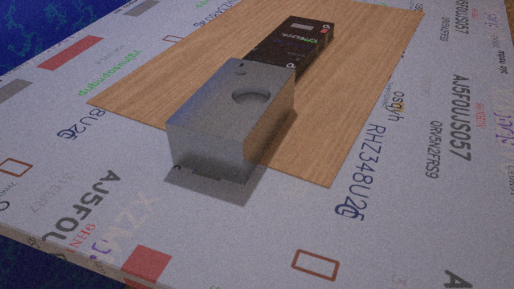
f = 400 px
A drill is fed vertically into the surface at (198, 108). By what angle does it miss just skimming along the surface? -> 90°
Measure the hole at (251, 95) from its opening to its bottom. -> 1.1 cm
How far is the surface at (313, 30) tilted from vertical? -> 90°
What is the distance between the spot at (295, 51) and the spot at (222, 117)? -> 25.2 cm
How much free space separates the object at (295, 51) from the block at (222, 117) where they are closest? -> 4.1 cm
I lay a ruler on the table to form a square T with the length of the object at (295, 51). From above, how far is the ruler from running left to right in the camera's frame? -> 28°
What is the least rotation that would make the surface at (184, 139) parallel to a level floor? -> 90°
